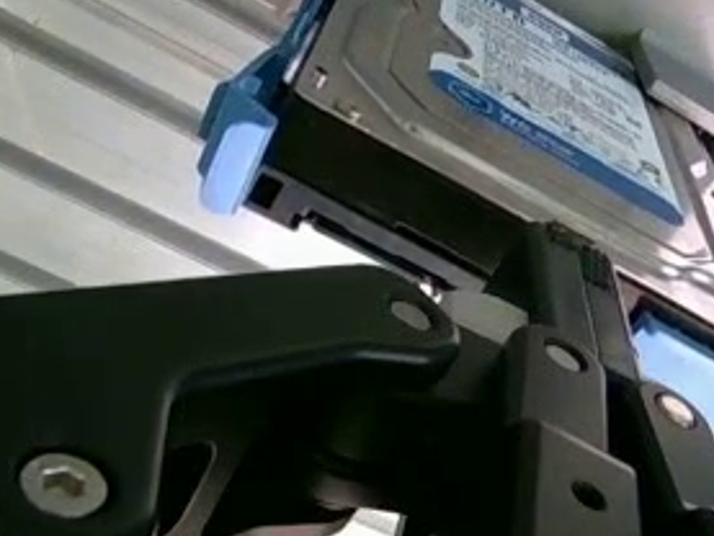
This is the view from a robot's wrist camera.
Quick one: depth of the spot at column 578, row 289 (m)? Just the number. 0.144
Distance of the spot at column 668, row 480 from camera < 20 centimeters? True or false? true
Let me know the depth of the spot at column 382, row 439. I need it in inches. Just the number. 4.2
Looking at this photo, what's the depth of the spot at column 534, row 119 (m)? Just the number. 0.200
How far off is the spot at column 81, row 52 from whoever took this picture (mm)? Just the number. 327
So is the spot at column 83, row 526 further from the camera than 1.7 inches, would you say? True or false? true
